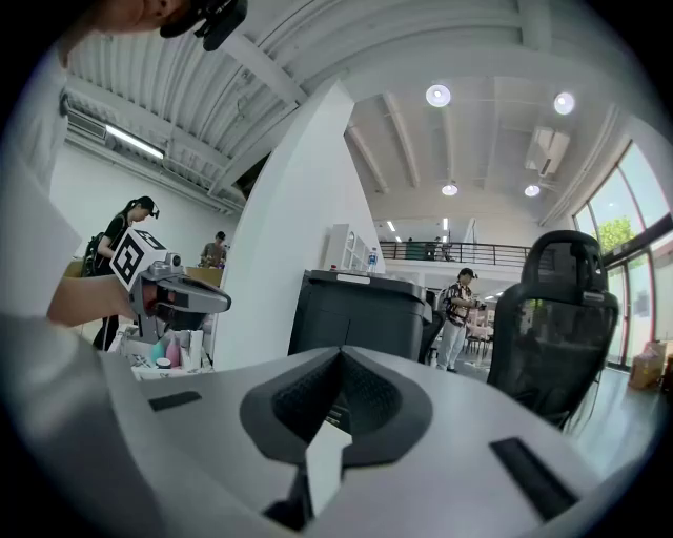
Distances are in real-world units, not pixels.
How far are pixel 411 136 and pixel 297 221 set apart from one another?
5.135 metres

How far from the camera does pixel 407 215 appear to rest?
5.449 metres

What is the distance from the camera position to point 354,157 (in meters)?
4.648

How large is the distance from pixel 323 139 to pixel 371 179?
18.781 feet

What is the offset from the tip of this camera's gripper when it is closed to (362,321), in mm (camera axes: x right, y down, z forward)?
(92, 150, 474)

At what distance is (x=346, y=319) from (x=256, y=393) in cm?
58.4

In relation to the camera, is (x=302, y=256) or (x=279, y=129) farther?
(x=279, y=129)

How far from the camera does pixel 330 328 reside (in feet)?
2.045

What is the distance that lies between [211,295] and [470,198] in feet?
21.798

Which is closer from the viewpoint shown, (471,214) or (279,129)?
(279,129)

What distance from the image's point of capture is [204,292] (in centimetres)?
18.8

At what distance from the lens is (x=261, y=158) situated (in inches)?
65.29

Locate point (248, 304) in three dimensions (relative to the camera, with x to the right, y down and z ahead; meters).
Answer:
(-0.303, 0.123, 0.480)

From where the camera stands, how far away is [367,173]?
17.550 feet

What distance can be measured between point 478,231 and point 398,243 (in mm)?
2921

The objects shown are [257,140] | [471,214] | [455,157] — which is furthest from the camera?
[471,214]

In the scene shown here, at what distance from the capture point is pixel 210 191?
259.7 cm

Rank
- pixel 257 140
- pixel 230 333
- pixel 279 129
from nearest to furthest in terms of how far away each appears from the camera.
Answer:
1. pixel 230 333
2. pixel 279 129
3. pixel 257 140

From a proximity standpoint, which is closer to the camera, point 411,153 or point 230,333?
point 230,333

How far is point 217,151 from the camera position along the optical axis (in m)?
1.794

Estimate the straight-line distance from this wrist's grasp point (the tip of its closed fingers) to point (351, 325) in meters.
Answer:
0.517

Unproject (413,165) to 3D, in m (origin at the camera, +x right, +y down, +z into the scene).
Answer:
(2.426, -3.350, 4.400)

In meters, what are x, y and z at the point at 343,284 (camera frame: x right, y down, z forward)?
(0.015, 0.069, 0.652)

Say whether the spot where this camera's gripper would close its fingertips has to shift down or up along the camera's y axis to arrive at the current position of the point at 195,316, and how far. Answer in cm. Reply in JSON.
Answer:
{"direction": "down", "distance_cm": 2.6}

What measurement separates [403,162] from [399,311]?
5.747 meters

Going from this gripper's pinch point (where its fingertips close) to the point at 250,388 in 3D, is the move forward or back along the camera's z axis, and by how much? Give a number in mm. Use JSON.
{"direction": "back", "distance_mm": 59}

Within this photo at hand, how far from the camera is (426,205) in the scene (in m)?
5.131
